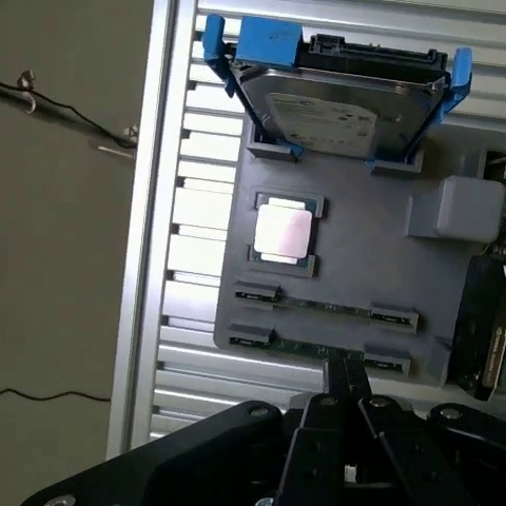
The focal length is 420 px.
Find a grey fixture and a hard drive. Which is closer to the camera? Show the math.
Grey fixture: at (374, 264), depth: about 33.5 cm
Hard drive: at (334, 116), depth: about 23.2 cm
Compare the depths: 23.2 < 33.5
Closer to the camera: hard drive
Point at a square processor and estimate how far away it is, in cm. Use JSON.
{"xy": [283, 229], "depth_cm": 32.4}
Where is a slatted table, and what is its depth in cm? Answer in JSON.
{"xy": [187, 306], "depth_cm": 35.7}
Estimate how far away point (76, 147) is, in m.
1.256
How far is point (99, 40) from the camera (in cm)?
122.3
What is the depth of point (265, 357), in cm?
35.4
